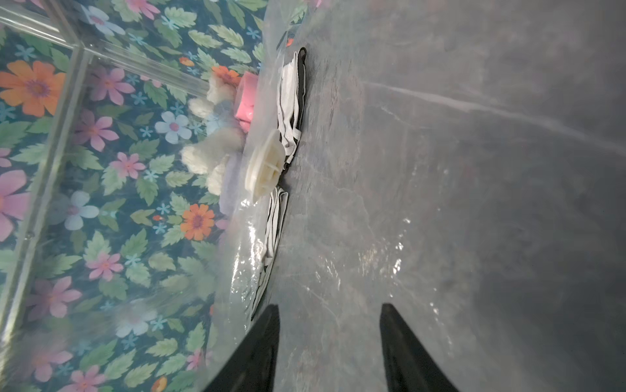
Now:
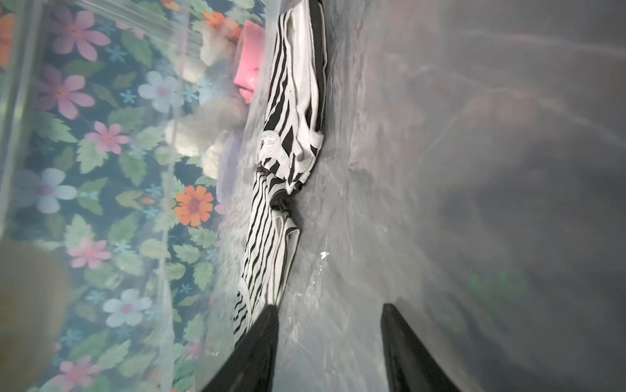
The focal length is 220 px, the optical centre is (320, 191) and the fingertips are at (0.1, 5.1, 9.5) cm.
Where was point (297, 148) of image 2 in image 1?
[285, 141]
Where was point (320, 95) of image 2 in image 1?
[300, 109]
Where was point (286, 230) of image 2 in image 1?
[279, 194]
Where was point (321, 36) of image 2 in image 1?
[302, 80]
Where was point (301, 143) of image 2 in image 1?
[287, 139]
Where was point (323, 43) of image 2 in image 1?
[304, 83]
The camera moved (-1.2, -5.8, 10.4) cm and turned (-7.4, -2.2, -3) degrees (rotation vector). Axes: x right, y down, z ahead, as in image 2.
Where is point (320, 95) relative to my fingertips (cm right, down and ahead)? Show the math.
Match in image 1: (300, 109)
Lens distortion: small, but non-square pixels can throw off triangulation
Estimated depth ≈ 19.8 cm
Right of the camera ≈ 0.0 cm
Down from the camera ≈ -8.0 cm
Offset = (right, down, depth) - fingertips = (0.0, -8.0, 19.8) - (0.1, 5.1, 9.5) = (-0.1, -13.1, 10.3) cm
Between the fingers? no
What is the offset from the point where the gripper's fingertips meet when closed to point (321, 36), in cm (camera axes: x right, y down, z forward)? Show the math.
Match in image 1: (302, 80)
Lens distortion: small, but non-square pixels can throw off triangulation
Estimated depth ≈ 20.1 cm
Right of the camera ≈ 0.0 cm
Down from the camera ≈ -13.2 cm
Offset = (right, down, depth) - fingertips = (0.0, -13.2, 20.1) - (0.1, 5.1, 9.5) = (-0.1, -18.3, 10.6) cm
Between the fingers? no
